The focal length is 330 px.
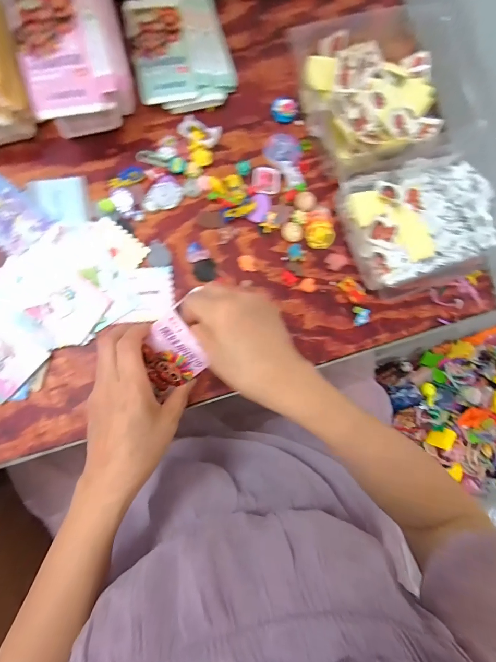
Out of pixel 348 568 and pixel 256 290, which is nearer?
pixel 348 568

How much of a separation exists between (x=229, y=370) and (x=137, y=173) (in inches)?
11.20

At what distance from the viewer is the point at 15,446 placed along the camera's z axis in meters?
0.36

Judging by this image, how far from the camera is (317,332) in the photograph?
41.0cm

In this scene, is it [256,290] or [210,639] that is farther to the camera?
[256,290]

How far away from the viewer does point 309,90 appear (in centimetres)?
41.7

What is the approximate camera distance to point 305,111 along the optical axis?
0.43 metres

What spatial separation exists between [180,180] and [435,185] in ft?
1.05

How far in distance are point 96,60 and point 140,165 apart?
9.7 cm

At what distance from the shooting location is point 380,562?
8.92 inches

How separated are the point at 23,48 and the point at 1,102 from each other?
5.6 cm

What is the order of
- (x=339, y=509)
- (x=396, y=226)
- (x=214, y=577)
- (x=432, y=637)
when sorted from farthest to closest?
1. (x=396, y=226)
2. (x=339, y=509)
3. (x=214, y=577)
4. (x=432, y=637)

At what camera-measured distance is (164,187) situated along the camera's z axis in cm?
40.9

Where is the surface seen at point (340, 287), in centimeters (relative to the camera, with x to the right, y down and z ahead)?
(11.7, -5.4, 41.6)

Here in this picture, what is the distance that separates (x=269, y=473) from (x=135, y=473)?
0.17 meters

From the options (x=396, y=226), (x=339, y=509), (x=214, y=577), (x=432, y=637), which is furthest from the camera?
(x=396, y=226)

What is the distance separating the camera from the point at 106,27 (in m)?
0.36

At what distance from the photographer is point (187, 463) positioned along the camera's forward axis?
1.293 feet

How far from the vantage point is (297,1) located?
465mm

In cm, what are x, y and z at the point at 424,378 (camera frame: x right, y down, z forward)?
(33.7, 9.1, 61.2)

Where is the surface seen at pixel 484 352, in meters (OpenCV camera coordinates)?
(0.478, 0.044, 0.648)

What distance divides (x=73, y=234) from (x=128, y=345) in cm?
18.3

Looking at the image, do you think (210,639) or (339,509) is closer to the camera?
(210,639)
